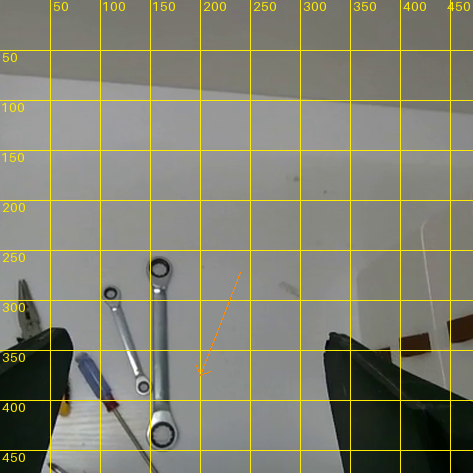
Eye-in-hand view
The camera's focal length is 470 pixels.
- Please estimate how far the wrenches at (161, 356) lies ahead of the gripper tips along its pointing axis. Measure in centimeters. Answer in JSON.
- {"answer_cm": 20.6}
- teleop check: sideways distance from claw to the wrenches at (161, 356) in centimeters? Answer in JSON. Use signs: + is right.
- {"right_cm": -5.5}
